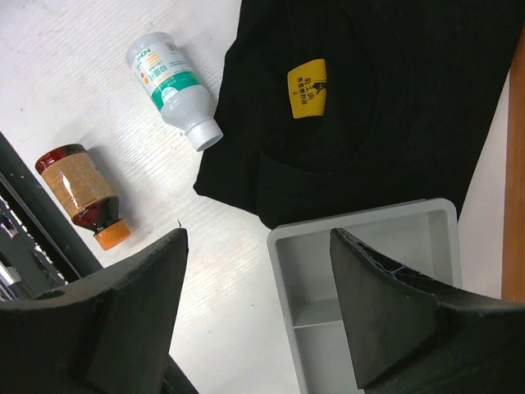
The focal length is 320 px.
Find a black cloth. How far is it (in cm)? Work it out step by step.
Pixel: (369, 82)
Opposite edges: (215, 114), (494, 114)
Apparent size = 494 - 215 = 279 px
Actual size ≈ 23.9 cm
Depth = focal length * actual size / apparent size = 320 * 23.9 / 279 = 27.4 cm
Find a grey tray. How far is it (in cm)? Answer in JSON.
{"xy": [310, 275], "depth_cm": 30.2}
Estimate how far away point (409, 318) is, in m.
0.07
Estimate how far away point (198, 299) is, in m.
0.33
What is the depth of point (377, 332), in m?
0.09
